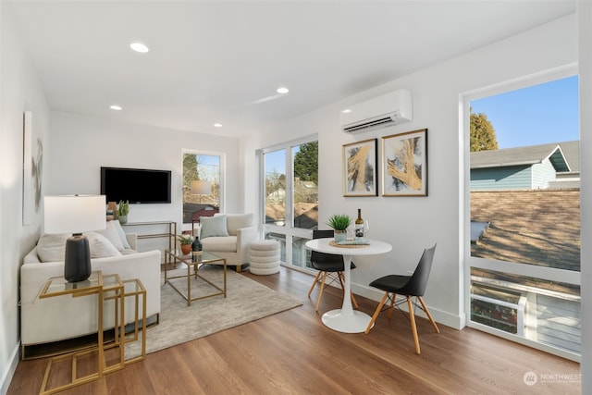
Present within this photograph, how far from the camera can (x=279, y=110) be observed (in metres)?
4.25

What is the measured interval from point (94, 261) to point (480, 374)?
299cm

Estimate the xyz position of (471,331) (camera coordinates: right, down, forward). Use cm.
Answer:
(159, 122, 258)

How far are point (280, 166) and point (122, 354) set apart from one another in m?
3.78

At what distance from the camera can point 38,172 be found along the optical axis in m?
2.96

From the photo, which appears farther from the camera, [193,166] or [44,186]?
[193,166]

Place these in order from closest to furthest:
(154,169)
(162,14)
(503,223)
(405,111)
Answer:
(162,14) → (503,223) → (405,111) → (154,169)

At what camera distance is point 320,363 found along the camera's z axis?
2.09 meters

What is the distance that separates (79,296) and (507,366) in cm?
308

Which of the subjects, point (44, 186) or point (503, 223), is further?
point (44, 186)

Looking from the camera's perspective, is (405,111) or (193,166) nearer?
(405,111)

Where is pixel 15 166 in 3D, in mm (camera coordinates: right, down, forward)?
(-2016, -219, 2043)

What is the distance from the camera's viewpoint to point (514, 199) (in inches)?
96.3

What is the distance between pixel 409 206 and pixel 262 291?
2.04 meters

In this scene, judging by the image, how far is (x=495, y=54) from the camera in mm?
2418

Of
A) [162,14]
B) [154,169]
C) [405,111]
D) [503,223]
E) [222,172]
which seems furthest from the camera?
[222,172]

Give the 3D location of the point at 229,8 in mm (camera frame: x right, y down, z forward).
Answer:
(-456, -1300, 1961)

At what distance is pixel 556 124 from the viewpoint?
224cm

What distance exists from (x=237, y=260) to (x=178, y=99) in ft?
8.25

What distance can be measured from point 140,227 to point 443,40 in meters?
5.11

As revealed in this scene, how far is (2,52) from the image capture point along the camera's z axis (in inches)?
69.4

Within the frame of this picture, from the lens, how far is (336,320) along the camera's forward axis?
2756 millimetres

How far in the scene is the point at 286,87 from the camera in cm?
336
